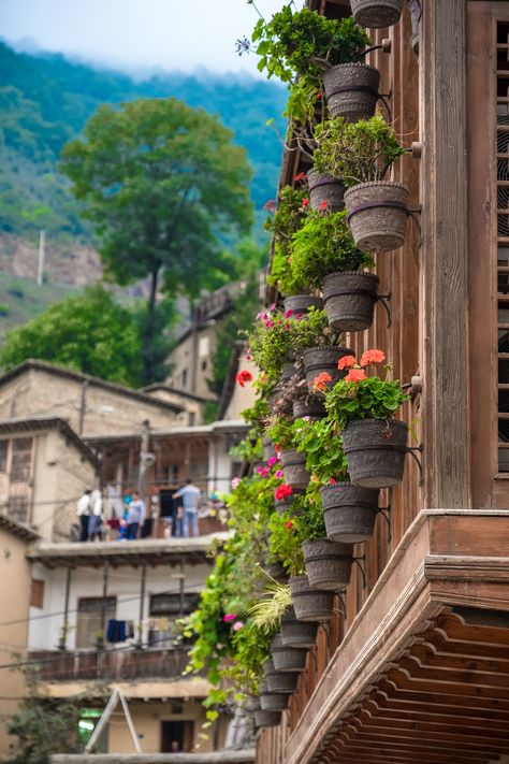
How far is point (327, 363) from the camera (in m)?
11.875
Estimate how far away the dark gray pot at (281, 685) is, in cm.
1715.6
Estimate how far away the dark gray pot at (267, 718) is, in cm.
1943.8
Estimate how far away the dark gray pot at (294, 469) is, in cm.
1324.2
